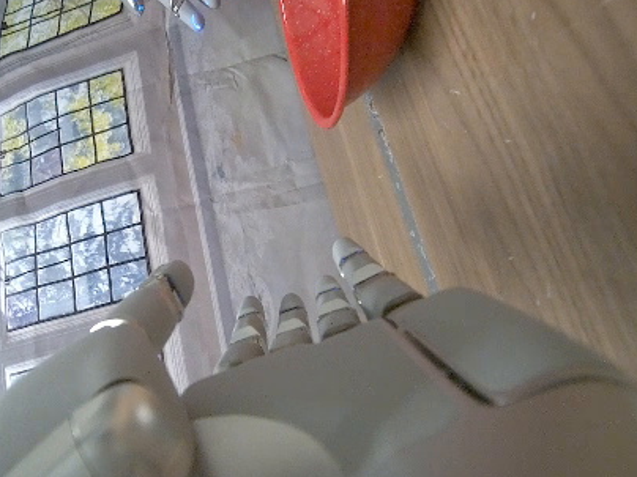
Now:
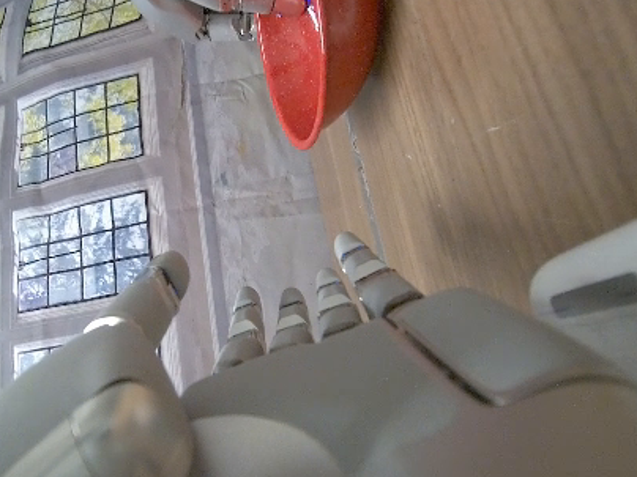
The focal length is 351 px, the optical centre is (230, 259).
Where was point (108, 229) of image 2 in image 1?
[99, 233]
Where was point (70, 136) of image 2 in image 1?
[53, 138]
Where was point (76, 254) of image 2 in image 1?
[66, 263]
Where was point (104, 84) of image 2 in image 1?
[87, 82]
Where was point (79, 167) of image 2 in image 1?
[65, 171]
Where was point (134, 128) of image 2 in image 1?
[122, 125]
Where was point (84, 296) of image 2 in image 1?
[77, 308]
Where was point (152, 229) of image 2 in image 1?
[147, 230]
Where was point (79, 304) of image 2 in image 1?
[72, 317]
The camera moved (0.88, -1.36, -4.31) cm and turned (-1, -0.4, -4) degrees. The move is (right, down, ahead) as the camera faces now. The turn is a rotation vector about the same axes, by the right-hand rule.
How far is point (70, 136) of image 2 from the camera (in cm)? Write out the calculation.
In image 1: (53, 138)
Lens distortion: small, but non-square pixels can throw off triangulation
Estimated depth: about 68.3 cm
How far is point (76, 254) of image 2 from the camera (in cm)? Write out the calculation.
In image 1: (66, 263)
Lens distortion: small
Without the rotation = (66, 263) rotated by (1, 0.4, 4) degrees = (69, 246)
Disparity in y = 246 - 254 = -8 px, too small to triangulate
Estimated depth: about 63.2 cm
